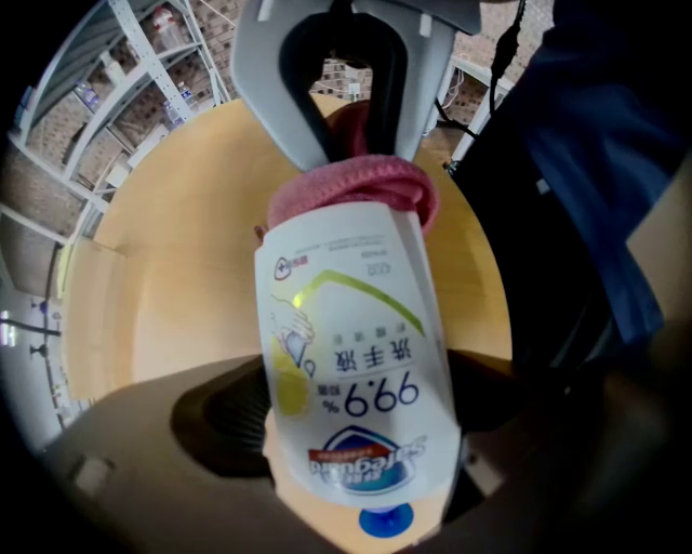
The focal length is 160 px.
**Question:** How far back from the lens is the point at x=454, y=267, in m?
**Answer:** In camera coordinates, the point at x=454, y=267 has a depth of 0.120 m.

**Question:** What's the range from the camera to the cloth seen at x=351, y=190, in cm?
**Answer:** The cloth seen at x=351, y=190 appears at a camera distance of 5.4 cm.

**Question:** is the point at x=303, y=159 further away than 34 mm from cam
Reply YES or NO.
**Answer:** YES

